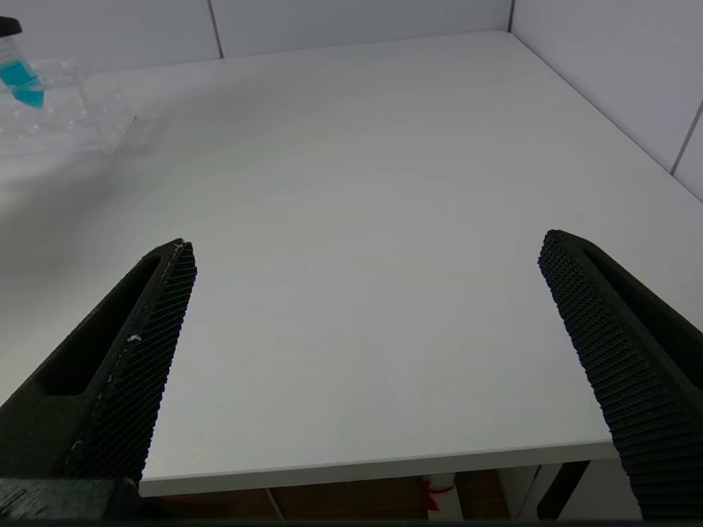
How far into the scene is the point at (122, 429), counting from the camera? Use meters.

0.079 m.

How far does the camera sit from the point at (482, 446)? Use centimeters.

25.0 cm.

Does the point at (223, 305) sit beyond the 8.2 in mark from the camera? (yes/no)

Yes.

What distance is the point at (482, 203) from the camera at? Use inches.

16.2 in.

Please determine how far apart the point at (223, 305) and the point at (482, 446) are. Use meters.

0.192 m.

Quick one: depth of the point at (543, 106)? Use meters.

0.545 m.

